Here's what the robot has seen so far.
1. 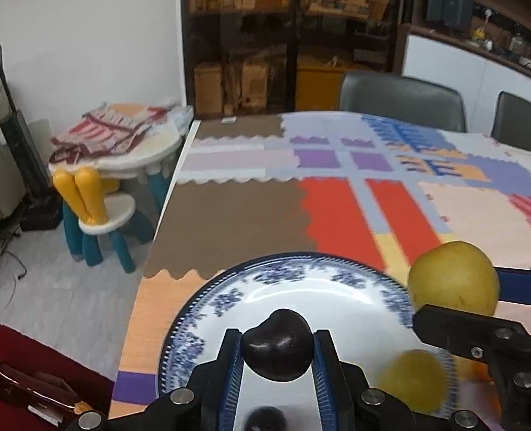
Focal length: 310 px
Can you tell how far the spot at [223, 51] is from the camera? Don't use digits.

One hundred nineteen centimetres.

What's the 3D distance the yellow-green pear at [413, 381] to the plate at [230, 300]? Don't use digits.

Fifteen centimetres.

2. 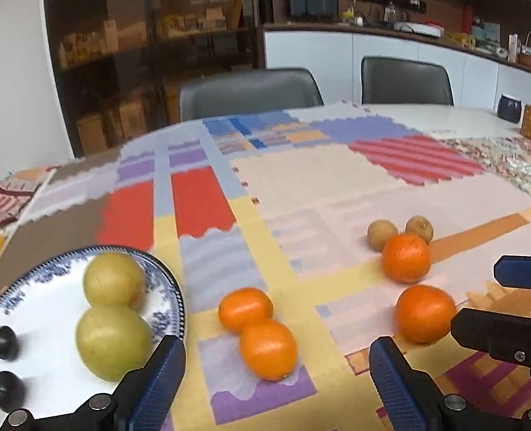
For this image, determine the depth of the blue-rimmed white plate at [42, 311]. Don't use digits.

Twenty-one centimetres.

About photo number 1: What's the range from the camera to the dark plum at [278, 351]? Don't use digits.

Ten centimetres.

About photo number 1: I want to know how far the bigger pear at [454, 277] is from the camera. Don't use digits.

Twelve centimetres.

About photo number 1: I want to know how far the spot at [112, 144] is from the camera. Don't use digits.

One hundred twelve centimetres.

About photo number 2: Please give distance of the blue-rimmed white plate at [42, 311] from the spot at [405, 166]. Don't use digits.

Forty-seven centimetres.

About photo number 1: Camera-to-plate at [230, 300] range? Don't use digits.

Twenty-four centimetres.

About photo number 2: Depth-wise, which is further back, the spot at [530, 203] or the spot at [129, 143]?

The spot at [129, 143].

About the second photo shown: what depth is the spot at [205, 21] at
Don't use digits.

One hundred fifteen centimetres.

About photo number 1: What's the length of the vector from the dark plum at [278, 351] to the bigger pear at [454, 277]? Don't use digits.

Nine centimetres.

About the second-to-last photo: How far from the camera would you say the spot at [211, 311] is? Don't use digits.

Twenty-three centimetres.

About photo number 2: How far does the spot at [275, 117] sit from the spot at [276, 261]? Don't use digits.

Forty-nine centimetres.

